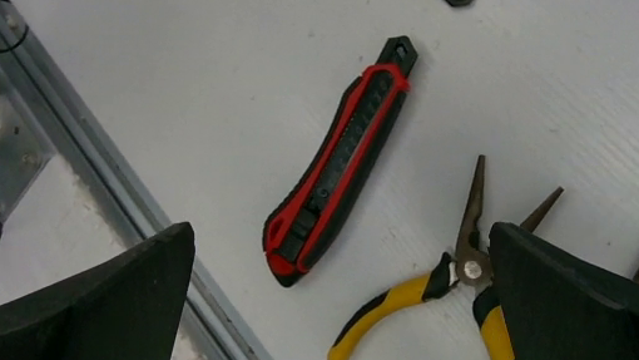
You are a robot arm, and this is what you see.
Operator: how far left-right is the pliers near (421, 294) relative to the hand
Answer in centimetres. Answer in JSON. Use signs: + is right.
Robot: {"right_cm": 4.3}
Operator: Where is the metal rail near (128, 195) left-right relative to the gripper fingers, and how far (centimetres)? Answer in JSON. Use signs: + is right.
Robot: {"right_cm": -15.6}
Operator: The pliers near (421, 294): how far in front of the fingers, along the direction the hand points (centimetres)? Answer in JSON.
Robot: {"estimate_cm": 4.0}
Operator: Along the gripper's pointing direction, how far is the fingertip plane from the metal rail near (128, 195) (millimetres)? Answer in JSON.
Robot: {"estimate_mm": 139}
